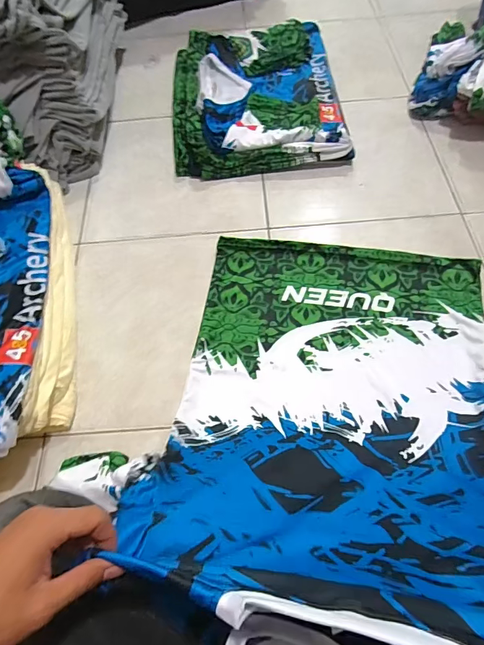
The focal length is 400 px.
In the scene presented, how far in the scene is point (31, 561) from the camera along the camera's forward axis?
28.3cm

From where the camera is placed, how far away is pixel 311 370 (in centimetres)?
66.8

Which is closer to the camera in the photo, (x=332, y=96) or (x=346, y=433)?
(x=346, y=433)

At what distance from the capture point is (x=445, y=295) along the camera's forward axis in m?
0.72

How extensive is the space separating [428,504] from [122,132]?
38.68 inches

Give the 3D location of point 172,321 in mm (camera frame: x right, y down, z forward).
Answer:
(-127, -2, 733)

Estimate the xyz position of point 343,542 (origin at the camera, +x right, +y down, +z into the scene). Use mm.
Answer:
(116, 253, 458)

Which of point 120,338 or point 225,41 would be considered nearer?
point 120,338

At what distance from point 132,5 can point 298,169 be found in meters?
0.73

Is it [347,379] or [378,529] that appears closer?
[378,529]

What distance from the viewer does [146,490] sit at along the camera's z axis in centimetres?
46.6

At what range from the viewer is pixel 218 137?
874mm

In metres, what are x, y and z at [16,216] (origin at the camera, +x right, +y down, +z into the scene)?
(-0.390, -0.184, 0.688)

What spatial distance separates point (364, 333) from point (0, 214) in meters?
0.66

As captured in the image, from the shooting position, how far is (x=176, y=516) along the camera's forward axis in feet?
1.45

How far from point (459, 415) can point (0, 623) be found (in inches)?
24.01

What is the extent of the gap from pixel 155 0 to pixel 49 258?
91.1cm

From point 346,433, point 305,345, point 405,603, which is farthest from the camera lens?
point 305,345

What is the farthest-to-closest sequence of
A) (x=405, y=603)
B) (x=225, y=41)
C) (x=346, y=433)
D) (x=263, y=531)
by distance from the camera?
(x=225, y=41)
(x=346, y=433)
(x=263, y=531)
(x=405, y=603)

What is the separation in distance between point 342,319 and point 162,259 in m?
0.37

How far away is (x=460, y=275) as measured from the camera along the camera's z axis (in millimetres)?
726

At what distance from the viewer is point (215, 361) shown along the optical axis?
683 mm

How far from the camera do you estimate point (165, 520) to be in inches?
17.00
